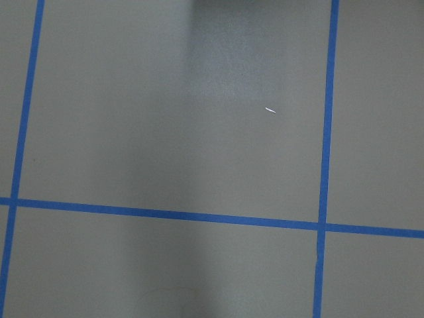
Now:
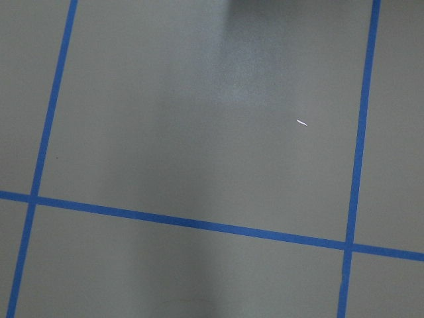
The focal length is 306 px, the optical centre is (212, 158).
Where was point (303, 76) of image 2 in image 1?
[269, 65]
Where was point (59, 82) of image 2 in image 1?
[31, 85]
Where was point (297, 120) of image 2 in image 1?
[266, 108]
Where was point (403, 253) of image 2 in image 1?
[374, 229]
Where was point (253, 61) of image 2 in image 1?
[220, 53]
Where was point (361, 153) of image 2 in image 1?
[329, 136]
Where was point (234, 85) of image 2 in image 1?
[203, 78]
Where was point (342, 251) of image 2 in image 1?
[315, 231]
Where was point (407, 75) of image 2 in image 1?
[369, 58]
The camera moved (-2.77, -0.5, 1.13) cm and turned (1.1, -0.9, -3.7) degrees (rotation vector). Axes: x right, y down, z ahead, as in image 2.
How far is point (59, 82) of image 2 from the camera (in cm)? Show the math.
In image 1: (31, 85)
Lens distortion: small
With the camera's turn undone = (31, 85) rotated by (-1.1, 0.9, 3.7) degrees = (43, 81)
Shift in x = 43 - 59 = -16 px
Pixels from centre = 43 - 212 = -169 px
Depth = (focal length * move right - pixels from centre * move ahead) / shift = (306 * (-2.77) - (-169) * 1.13) / (-16) = (-847.62 - (-190.97)) / (-16) = -656.65 / (-16) = 41.0 cm
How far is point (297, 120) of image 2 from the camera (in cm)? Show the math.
In image 1: (266, 108)
Lens distortion: small
With the camera's turn undone = (266, 108) rotated by (-1.1, 0.9, 3.7) degrees = (274, 118)
Shift in x = 274 - 297 = -23 px
Pixels from centre = 274 - 212 = 62 px
Depth = (focal length * move right - pixels from centre * move ahead) / shift = (306 * (-2.77) - 62 * 1.13) / (-23) = (-847.62 - 70.06) / (-23) = -917.68 / (-23) = 39.9 cm
